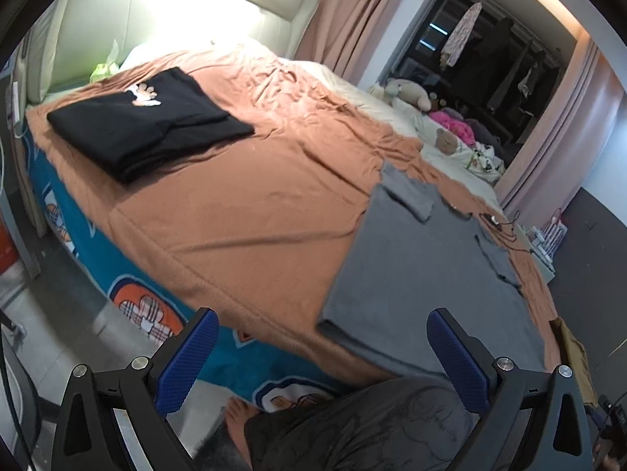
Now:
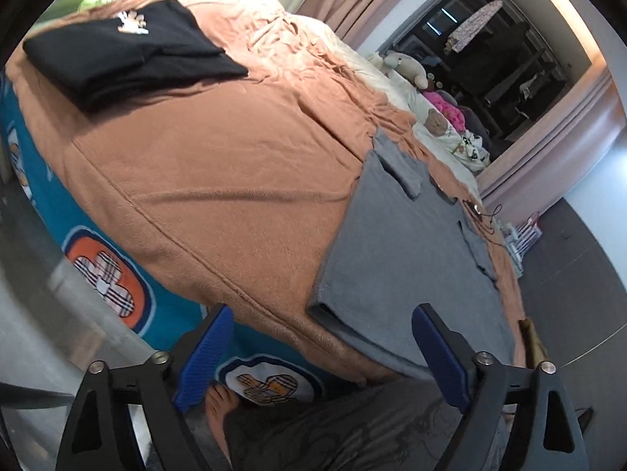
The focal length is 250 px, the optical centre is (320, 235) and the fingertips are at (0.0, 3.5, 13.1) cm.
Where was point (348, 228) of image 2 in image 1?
[353, 258]
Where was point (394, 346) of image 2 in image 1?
[402, 355]
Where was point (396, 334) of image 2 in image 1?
[404, 344]
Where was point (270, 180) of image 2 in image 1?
[281, 226]
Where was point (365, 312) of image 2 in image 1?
[372, 327]
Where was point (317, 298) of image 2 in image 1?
[322, 316]
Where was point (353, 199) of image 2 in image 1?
[358, 232]
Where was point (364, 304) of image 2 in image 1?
[371, 320]
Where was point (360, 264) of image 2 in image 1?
[366, 287]
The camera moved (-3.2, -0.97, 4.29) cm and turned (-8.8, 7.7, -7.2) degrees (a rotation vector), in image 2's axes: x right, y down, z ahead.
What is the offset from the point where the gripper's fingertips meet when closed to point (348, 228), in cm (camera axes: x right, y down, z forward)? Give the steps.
Match in image 1: (353, 258)
Lens distortion: small
With the camera's turn undone = (353, 258) rotated by (8.8, -7.7, 7.2) degrees = (318, 221)
Disparity in x = 318 − 348 = -30 px
Pixels from centre = 318 − 320 = -2 px
Depth = (focal length × move right − pixels from centre × move ahead) / disparity = (250 × (-3.2) − (-2) × 4.29) / (-30) = (-800 − (-8.58)) / (-30) = -791.42 / (-30) = 26.4 cm
Right of the camera = (x − centre x) × depth / focal length = (348 − 320) × 26.4 / 250 = 3.0 cm
Down from the camera = (y − centre y) × depth / focal length = (228 − 235) × 26.4 / 250 = -0.7 cm
Offset = (right, down, depth) − fingertips = (3.0, -0.7, 26.4) − (0.0, 3.5, 13.1) = (3.0, -4.2, 13.3) cm
If I closed now, would that point be between the fingertips? no
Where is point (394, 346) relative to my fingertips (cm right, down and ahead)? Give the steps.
Match in image 1: (402, 355)
Lens distortion: significant, but it mostly cancels in the depth
With the camera's turn undone = (402, 355) rotated by (8.8, -7.7, 7.2) degrees = (351, 314)
Disparity in x = 351 − 394 = -43 px
Pixels from centre = 351 − 320 = 31 px
Depth = (focal length × move right − pixels from centre × move ahead) / disparity = (250 × (-3.2) − 31 × 4.29) / (-43) = (-800 − 132.99) / (-43) = -932.99 / (-43) = 21.7 cm
Right of the camera ≈ 7.1 cm
Down from the camera ≈ 10.7 cm
Offset = (right, down, depth) − fingertips = (7.1, 10.7, 21.7) − (0.0, 3.5, 13.1) = (7.1, 7.2, 8.6) cm
If I closed now, would that point be between the fingertips? no
